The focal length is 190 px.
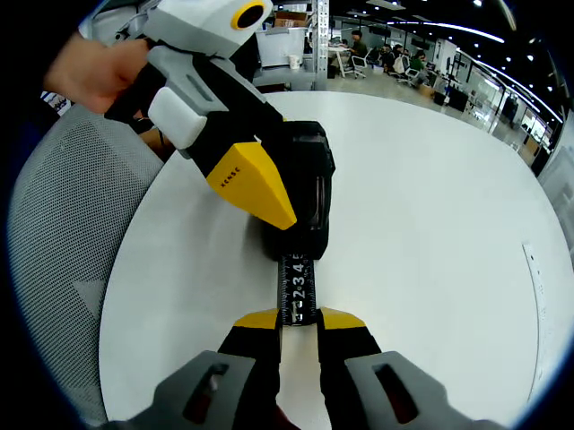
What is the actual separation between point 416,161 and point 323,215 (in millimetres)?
204

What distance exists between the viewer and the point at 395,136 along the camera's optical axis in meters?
0.258

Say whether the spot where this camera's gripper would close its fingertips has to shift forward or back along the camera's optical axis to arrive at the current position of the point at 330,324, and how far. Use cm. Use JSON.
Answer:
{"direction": "back", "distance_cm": 4.1}

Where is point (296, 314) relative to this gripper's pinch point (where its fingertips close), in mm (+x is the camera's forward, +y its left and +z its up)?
(-16, 2, 2)

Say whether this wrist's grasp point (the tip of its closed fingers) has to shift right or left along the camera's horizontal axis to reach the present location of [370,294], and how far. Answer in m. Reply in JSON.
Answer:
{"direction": "right", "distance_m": 0.055}

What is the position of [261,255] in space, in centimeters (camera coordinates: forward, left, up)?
(15.3, 2.6, -2.9)

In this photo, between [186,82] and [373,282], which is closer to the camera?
[186,82]

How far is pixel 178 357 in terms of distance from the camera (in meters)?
0.100

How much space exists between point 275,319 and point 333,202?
124 millimetres

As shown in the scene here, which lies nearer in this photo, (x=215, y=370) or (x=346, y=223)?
(x=215, y=370)

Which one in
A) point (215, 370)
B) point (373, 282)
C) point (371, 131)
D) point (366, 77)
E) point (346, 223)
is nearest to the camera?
point (215, 370)

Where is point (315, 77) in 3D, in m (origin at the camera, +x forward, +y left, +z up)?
(0.721, -0.103, 0.682)

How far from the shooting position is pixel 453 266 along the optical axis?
0.132 meters

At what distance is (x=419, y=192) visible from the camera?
186mm

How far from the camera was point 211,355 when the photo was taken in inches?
2.19

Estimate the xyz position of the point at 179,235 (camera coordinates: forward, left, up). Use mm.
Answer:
(168, 115, -15)

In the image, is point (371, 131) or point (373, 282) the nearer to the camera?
point (373, 282)

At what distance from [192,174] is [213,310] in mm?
179

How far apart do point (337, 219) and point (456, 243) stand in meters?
0.135

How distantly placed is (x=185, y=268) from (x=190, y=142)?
11.8 cm

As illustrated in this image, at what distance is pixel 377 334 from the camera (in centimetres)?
11.0

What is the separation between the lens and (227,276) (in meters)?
0.143

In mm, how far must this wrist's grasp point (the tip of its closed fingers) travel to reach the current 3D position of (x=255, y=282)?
39

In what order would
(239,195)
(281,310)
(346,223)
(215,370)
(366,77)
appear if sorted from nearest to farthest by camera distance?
(215,370) → (239,195) → (281,310) → (346,223) → (366,77)

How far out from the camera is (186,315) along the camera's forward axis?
0.401 ft

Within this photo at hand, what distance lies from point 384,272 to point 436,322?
0.068m

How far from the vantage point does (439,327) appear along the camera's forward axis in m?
0.103
